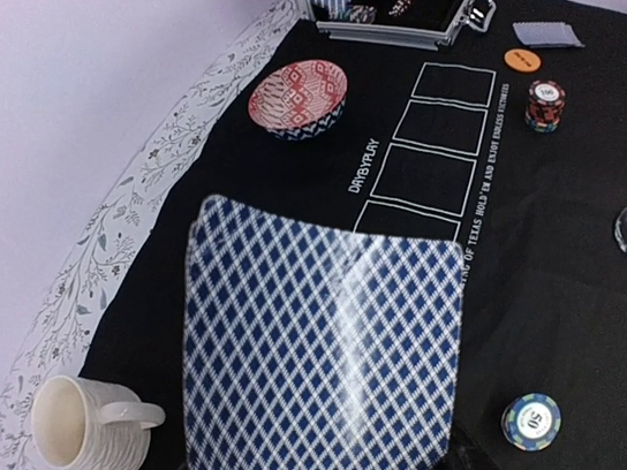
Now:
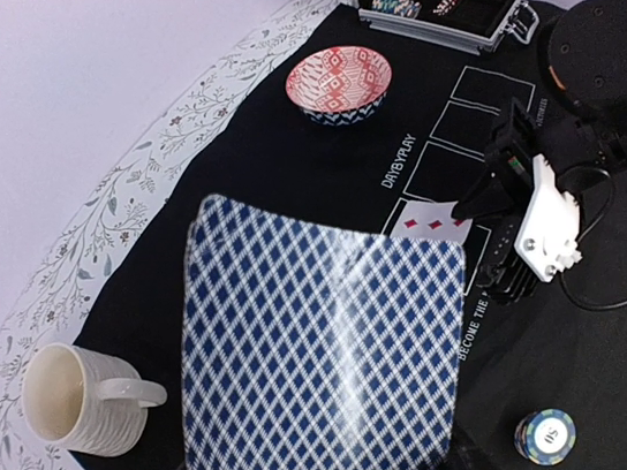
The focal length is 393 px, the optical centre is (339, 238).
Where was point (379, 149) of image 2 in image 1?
[345, 157]
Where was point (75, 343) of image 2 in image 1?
[79, 376]
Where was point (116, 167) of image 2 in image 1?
[103, 205]
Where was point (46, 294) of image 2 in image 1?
[50, 332]
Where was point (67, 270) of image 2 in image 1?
[66, 307]
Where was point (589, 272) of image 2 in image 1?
[566, 250]
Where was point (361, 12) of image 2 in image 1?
[319, 24]
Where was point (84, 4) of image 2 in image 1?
[51, 54]
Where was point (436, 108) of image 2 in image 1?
[397, 109]
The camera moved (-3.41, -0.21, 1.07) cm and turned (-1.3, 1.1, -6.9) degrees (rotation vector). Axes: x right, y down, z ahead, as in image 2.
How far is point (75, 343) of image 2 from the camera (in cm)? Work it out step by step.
Match in image 1: (79, 376)
Lens distortion: too large to triangulate
Depth ≈ 36.0 cm
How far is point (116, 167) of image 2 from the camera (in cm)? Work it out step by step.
Match in image 1: (103, 205)
Lens distortion: too large to triangulate
Depth ≈ 48.5 cm
